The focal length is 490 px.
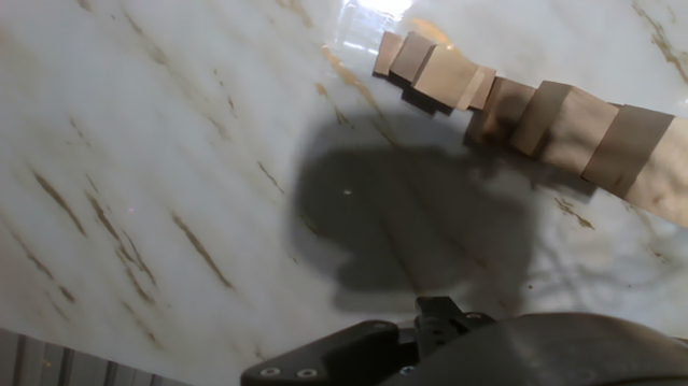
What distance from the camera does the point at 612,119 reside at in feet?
0.970

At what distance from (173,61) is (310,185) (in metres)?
0.150

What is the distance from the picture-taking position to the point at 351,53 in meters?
0.390

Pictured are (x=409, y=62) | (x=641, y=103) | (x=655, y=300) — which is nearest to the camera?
(x=409, y=62)

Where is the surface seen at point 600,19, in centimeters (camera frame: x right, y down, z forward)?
(19.7, -13.3, 37.3)

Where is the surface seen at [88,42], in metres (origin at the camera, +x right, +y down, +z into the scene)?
(-0.207, -0.122, 0.400)

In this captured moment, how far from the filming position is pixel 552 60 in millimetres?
383

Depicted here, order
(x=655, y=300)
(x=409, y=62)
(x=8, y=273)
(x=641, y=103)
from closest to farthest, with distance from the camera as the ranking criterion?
(x=409, y=62)
(x=641, y=103)
(x=655, y=300)
(x=8, y=273)

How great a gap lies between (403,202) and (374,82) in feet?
0.347

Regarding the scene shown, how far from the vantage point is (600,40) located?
0.377 m

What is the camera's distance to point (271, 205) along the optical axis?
1.411 feet

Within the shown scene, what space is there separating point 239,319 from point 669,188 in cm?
36.2

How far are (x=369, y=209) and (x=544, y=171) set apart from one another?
150 millimetres

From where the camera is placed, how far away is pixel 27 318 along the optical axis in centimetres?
47.6

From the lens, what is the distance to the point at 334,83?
39.8cm

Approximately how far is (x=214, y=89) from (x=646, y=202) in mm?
319

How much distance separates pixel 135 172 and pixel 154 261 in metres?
0.084

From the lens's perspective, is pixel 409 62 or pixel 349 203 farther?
pixel 349 203

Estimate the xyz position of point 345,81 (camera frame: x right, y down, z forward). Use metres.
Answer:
(0.001, -0.091, 0.397)

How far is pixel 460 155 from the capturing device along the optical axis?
16.07 inches

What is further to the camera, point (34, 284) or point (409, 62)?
point (34, 284)

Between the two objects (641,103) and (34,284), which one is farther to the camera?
(34,284)

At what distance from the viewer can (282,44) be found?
0.392 metres
